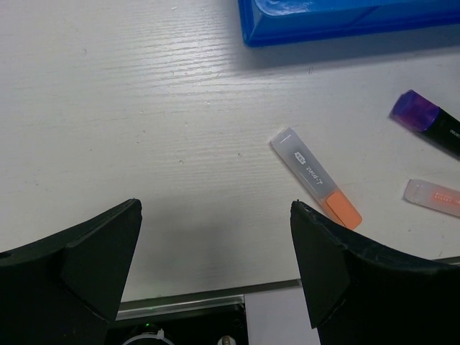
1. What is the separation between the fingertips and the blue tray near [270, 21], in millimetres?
Distance is 128 millimetres.
